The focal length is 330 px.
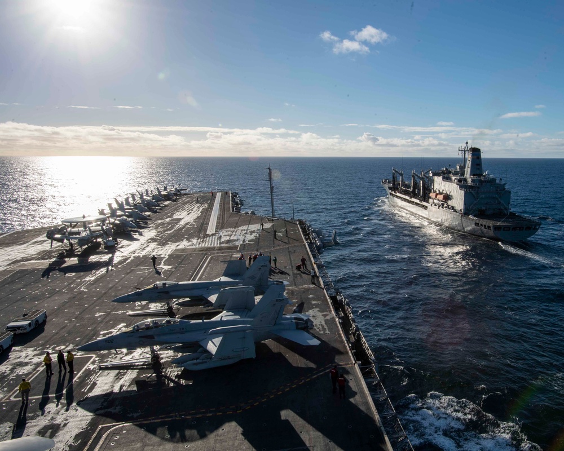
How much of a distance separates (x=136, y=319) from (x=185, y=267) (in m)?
15.2

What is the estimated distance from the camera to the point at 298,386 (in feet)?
75.3

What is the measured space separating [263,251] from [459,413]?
34.2m

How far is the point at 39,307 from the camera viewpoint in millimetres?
36781

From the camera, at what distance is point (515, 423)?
2517 cm

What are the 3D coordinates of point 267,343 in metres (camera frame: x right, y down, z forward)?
(-1.29, 10.12, 28.67)

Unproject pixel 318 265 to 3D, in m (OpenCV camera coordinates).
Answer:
(5.21, 5.68, 46.97)

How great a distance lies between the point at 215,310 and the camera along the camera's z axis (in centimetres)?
3391

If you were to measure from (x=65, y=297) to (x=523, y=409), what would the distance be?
46.9m

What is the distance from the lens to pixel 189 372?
25250 mm

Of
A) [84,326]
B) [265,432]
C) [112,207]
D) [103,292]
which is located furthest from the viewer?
[112,207]

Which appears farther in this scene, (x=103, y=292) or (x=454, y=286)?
(x=454, y=286)

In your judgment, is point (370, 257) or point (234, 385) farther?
point (370, 257)

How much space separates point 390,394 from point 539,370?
48.6 feet

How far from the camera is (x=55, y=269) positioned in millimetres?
49594

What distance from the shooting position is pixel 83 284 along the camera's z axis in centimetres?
4331

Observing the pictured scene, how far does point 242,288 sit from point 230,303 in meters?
1.69

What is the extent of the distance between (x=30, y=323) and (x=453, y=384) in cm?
3907

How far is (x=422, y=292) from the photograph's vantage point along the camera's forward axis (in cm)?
4722

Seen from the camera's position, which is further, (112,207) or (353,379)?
(112,207)

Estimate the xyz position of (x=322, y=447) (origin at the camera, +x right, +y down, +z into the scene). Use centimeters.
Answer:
(220, 1213, 1822)

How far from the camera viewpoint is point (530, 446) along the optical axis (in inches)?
912

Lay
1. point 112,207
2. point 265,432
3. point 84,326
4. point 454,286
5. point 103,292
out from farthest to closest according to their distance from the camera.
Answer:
point 112,207 → point 454,286 → point 103,292 → point 84,326 → point 265,432
